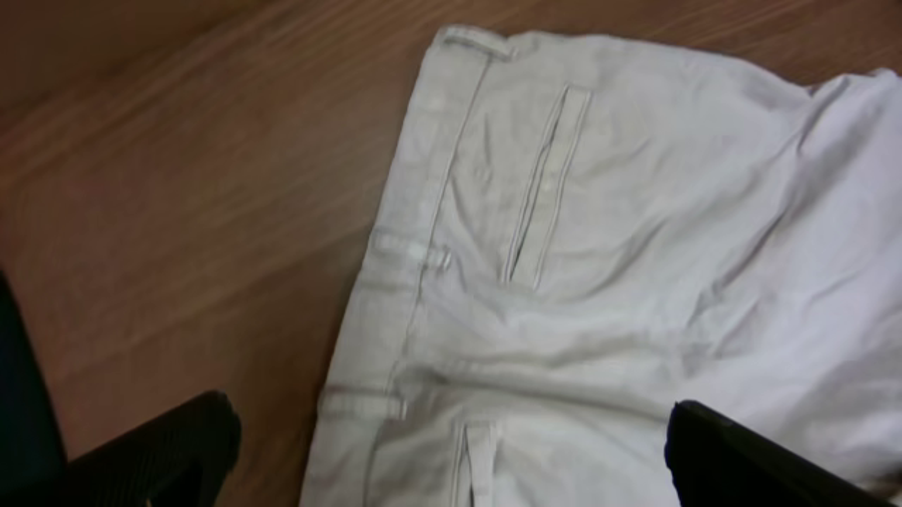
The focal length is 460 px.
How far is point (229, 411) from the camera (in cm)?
9.5
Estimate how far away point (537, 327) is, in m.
0.312
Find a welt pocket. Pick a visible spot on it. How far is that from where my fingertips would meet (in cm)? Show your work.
Where the fingertips would meet: at (448, 416), depth ~ 9.5 cm
Welt pocket: at (540, 206), depth ~ 31.8 cm
Ahead = object depth - fingertip depth = 31.8 - 9.5 = 22.3 cm
Right of the fingertips ~ 6.2 cm
Down from the fingertips ~ -6.7 cm
Straight-line distance = sqrt(ahead**2 + right**2 + down**2) = sqrt(22.3**2 + 6.2**2 + (-6.7)**2) = 24.1 cm
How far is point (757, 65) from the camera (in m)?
0.344
